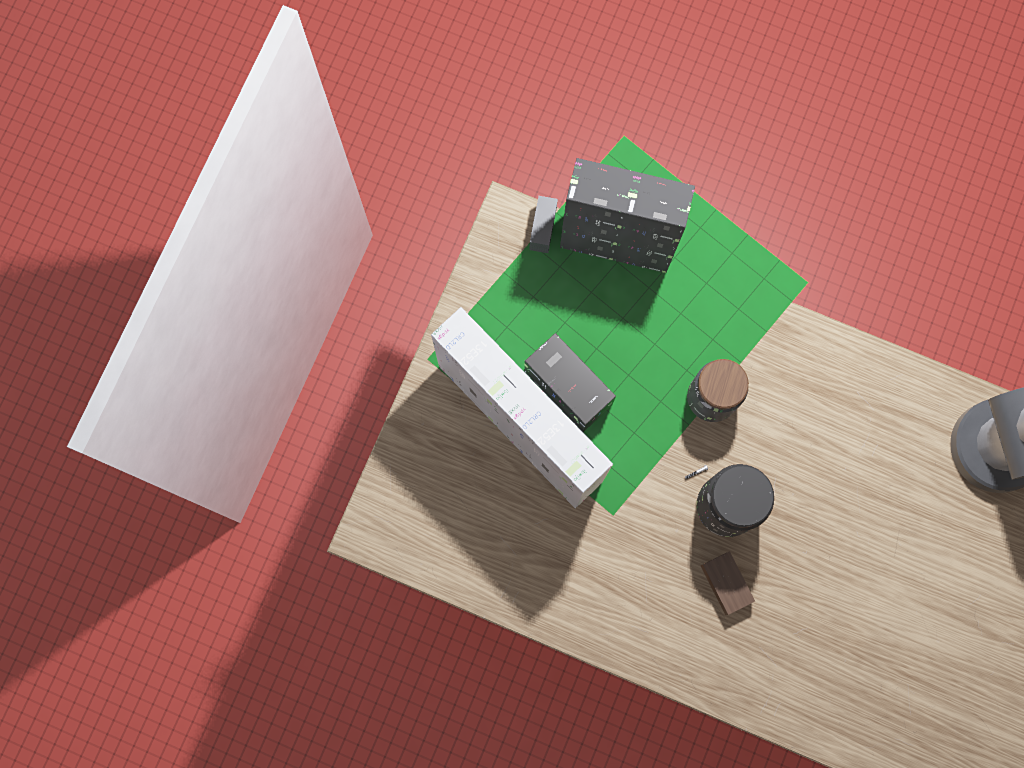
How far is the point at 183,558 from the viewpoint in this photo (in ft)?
8.45

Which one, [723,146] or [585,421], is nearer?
[585,421]

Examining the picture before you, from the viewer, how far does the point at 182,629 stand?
2.55 metres

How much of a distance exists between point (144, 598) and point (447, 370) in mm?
969

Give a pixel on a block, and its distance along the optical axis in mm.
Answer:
(543, 224), 1973 mm

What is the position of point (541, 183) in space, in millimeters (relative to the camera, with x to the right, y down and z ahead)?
(59, -399, 2713)

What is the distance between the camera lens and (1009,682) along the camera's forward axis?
189.4 cm

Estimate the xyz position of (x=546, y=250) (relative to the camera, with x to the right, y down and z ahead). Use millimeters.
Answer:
(50, -195, 1994)

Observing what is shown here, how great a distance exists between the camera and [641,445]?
1954 mm

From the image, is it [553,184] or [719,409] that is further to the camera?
[553,184]

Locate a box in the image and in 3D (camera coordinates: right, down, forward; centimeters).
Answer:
(519, 408), at (1.0, 3.1, 175.2)

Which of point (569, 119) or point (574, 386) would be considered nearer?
point (574, 386)

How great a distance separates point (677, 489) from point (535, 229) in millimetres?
425

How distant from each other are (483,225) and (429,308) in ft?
2.19

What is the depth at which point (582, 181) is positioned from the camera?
179.2 cm

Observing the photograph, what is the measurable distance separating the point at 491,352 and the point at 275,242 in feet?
1.56

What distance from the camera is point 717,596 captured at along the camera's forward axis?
190.1 centimetres

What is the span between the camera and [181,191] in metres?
2.71

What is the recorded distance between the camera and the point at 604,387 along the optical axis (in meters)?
1.89
